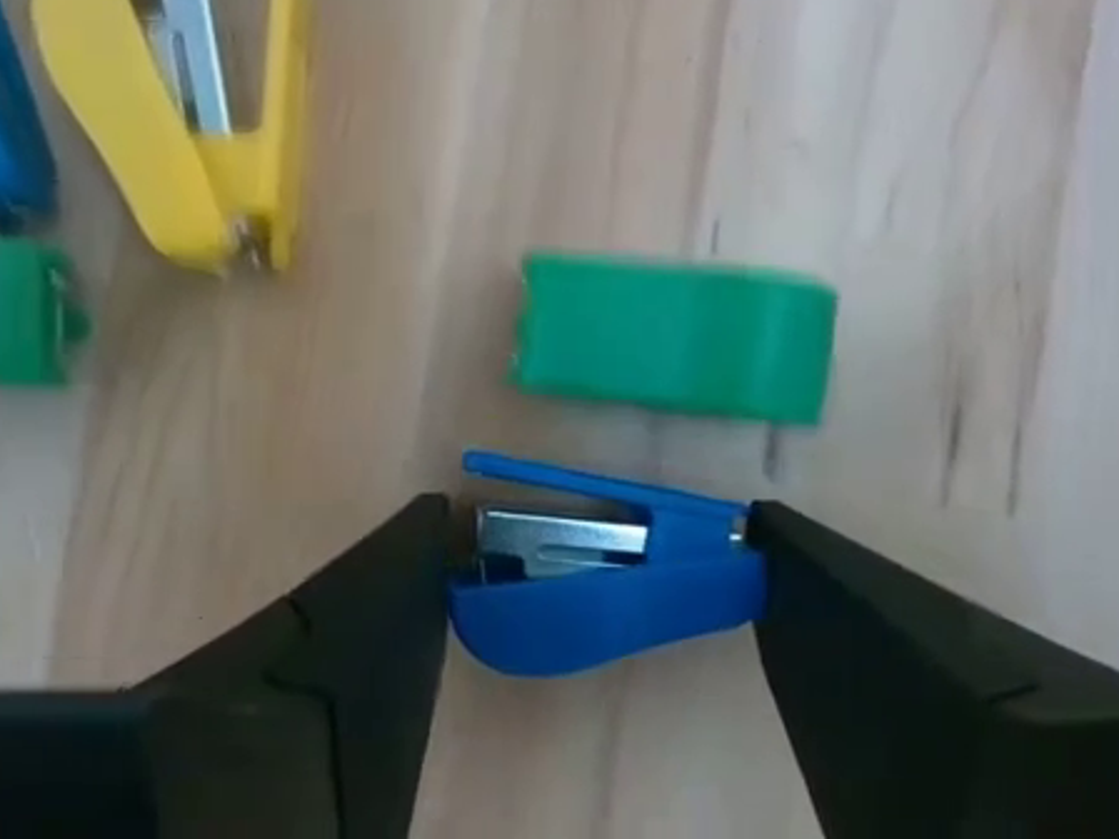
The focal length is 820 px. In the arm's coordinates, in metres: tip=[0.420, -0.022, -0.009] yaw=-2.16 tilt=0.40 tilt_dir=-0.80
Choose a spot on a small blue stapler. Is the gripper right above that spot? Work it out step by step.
Small blue stapler: at (610, 600)
Going straight down, the gripper lands at: (603, 531)
Gap right in the picture ≈ -0.002 m
Gap up in the picture ≈ -0.006 m
Picture right, in the arm's axes = (cos(yaw), sin(yaw)) = (cos(-2.16), sin(-2.16)) = (-0.556, -0.831)
Picture up, in the arm's axes = (-sin(yaw), cos(yaw)) = (0.831, -0.556)
Move = gap right × picture right + gap up × picture up = -0.002 × (-0.556, -0.831) + (-0.006) × (0.831, -0.556) = (-0.004, 0.005) m
New position = tip + move = (0.420, -0.022) + (-0.004, 0.005) = (0.416, -0.017) m
Distance to move = √((-0.004)² + 0.005²) = 0.006 m
Lined up (within 0.02 m)? 0.006 < 0.02, so yes
